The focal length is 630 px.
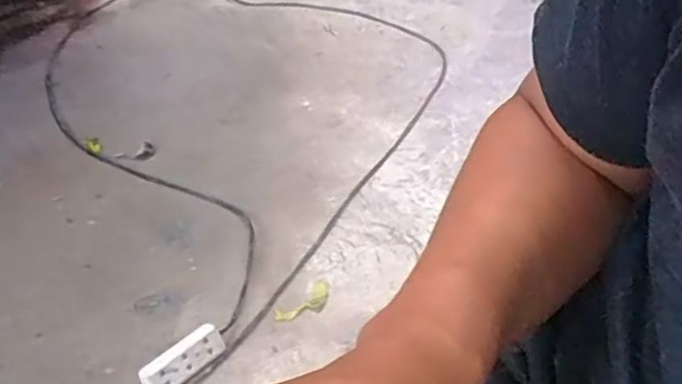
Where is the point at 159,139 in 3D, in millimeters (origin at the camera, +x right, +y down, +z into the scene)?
(-351, -102, 1225)

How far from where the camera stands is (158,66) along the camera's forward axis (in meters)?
1.426

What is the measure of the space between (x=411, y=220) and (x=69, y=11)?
1159mm

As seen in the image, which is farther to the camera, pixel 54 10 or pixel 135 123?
pixel 54 10

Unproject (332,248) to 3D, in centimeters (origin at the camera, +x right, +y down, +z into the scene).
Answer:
(-1.3, 9.2, 102.5)

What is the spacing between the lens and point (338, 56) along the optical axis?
1.544 metres

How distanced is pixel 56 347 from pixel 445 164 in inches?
28.96

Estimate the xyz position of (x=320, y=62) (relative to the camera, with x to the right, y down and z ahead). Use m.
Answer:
(-0.049, -0.312, 1.525)

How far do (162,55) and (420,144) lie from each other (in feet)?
2.138

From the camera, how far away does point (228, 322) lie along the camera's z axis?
0.909m

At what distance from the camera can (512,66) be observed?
1.464m

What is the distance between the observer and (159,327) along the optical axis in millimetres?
895

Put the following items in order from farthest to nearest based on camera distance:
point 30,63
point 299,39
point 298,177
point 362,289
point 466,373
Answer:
point 299,39, point 30,63, point 298,177, point 362,289, point 466,373

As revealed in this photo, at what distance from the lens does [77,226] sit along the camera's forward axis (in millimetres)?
1055

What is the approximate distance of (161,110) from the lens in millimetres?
1280

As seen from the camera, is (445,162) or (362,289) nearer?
(362,289)

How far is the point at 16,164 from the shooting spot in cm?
116.7

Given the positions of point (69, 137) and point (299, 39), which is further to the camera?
point (299, 39)

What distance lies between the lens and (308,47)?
155.7 cm

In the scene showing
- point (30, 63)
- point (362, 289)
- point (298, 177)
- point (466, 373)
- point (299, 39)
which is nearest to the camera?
point (466, 373)

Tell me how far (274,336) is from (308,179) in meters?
0.369

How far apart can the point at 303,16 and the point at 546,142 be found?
1.472 metres

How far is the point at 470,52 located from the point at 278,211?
2.423 feet
